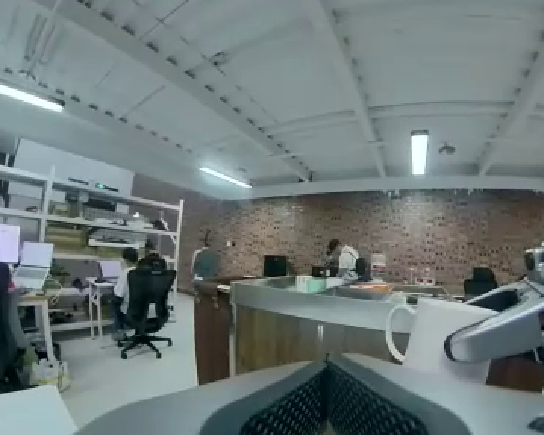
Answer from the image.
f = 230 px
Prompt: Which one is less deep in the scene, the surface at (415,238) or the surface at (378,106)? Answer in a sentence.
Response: In this photo, of the surface at (415,238) and the surface at (378,106), the one closer to the camera is the surface at (378,106).

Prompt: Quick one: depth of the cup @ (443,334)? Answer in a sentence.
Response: The cup @ (443,334) is at a depth of 0.14m.

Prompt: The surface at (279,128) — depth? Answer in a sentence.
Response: The surface at (279,128) appears at a camera distance of 3.05m.

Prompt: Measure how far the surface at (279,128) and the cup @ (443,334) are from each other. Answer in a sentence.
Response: The vector from the surface at (279,128) to the cup @ (443,334) has a length of 3.19m.

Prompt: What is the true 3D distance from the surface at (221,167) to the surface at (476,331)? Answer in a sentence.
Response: The Euclidean distance from the surface at (221,167) to the surface at (476,331) measures 4.83m.

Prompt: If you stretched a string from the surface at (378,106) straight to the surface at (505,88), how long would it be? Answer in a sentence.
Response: The distance of the surface at (378,106) from the surface at (505,88) is about 1.36m.

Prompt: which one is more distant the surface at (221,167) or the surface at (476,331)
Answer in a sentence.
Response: Checking the surface at (221,167) against the surface at (476,331), the farther from the camera turns out to be the surface at (221,167).

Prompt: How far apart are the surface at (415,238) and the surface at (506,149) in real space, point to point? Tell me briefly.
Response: Straight-line distance, the surface at (415,238) to the surface at (506,149): 1.98m.

